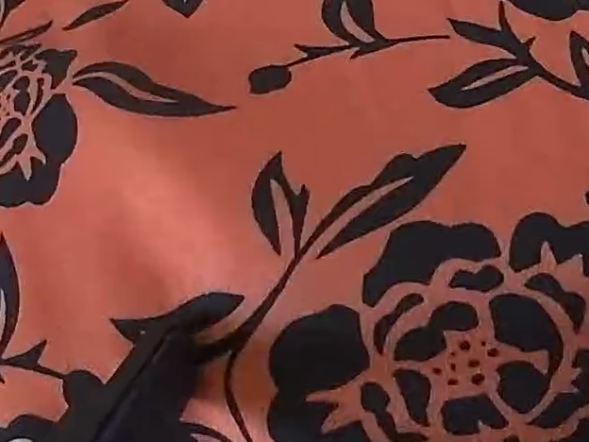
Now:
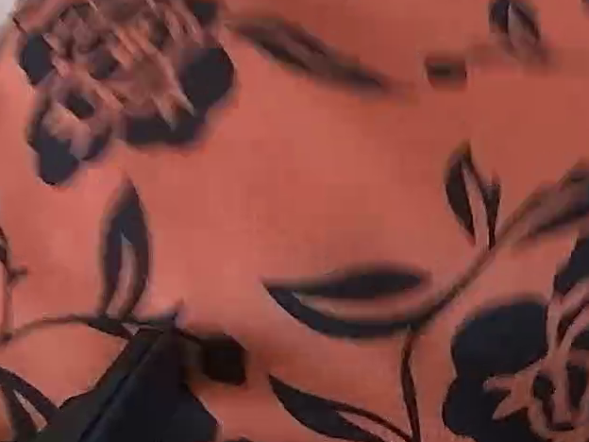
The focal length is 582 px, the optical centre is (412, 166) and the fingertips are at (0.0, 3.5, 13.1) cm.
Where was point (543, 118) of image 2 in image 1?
[363, 114]
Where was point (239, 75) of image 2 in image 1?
[80, 125]
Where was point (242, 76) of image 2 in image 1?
[82, 126]
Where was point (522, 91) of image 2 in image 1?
[344, 88]
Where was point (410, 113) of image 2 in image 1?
[226, 134]
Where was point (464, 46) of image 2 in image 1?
[292, 53]
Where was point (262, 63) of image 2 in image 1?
[97, 111]
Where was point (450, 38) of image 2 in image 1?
[279, 47]
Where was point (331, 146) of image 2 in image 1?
[150, 179]
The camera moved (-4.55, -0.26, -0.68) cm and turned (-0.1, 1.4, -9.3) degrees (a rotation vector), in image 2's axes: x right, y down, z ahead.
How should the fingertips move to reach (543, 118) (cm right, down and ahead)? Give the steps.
Same point in image 1: (363, 114)
Lens distortion: small
With the camera's turn undone = (363, 114) rotated by (0.1, -1.4, 9.3) degrees = (358, 104)
Parallax in x = 358 - 543 = -185 px
Pixels from centre = 358 - 412 = -54 px
Depth = (focal length · move right - pixels from centre · move ahead) / parallax = (582 · (-4.55) - (-54) · (-0.68)) / (-185) = (-2648.1 - 36.72) / (-185) = -2684.82 / (-185) = 14.5 cm
Right of the camera = (x - centre x) · depth / focal length = (543 - 412) · 14.5 / 582 = 3.3 cm
Down from the camera = (y - centre y) · depth / focal length = (118 - 166) · 14.5 / 582 = -1.2 cm
Offset = (right, down, depth) - fingertips = (3.3, -1.2, 14.5) - (0.0, 3.5, 13.1) = (3.3, -4.7, 1.4) cm
Is that point where the fingertips would close? no
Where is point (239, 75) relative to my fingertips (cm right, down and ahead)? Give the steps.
Same point in image 1: (80, 125)
Lens distortion: too large to triangulate
Depth by eye ≈ 14.5 cm
Right of the camera ≈ -4.5 cm
Down from the camera ≈ -2.4 cm
Offset = (right, down, depth) - fingertips = (-4.5, -2.4, 14.5) - (0.0, 3.5, 13.1) = (-4.5, -5.9, 1.4) cm
Is that point where the fingertips would close? no
